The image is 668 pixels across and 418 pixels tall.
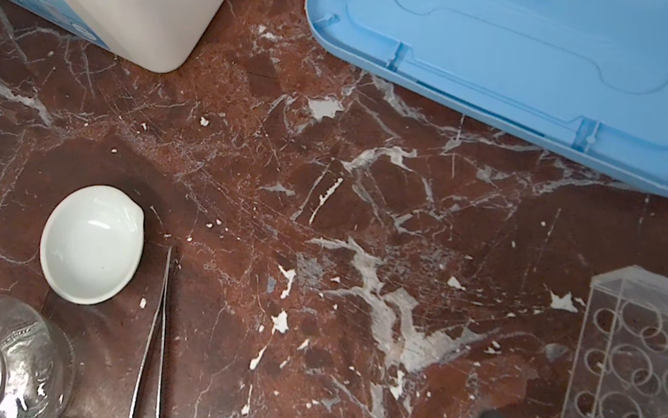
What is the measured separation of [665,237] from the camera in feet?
0.943

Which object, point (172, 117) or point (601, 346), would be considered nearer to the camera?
point (601, 346)

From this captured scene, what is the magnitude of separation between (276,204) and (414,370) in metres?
0.110

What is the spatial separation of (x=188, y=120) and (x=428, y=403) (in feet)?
0.671

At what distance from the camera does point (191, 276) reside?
0.921 ft

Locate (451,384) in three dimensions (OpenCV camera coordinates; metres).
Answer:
(0.054, 0.081, 0.270)

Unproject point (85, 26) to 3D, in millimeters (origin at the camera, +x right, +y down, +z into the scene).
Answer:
(-158, -108, 270)

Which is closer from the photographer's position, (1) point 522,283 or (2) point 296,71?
(1) point 522,283

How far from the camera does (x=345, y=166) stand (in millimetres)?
296

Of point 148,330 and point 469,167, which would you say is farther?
point 469,167

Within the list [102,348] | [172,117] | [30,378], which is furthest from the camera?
[172,117]

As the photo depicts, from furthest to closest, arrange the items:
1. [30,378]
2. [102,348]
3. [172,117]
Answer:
[172,117] → [102,348] → [30,378]

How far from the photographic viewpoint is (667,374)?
268 millimetres

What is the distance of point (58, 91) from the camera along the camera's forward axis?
1.011ft

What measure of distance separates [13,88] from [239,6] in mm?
180

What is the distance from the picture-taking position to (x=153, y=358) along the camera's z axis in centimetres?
27.0

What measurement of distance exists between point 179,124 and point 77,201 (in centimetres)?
8.1

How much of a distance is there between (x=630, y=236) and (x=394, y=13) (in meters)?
0.169

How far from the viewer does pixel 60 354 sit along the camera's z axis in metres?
0.250

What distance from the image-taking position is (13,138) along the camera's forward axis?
0.301m

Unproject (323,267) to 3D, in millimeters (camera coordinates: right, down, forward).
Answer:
(-9, 31, 282)

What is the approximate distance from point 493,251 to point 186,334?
174 mm

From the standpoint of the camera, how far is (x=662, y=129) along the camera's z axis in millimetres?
294
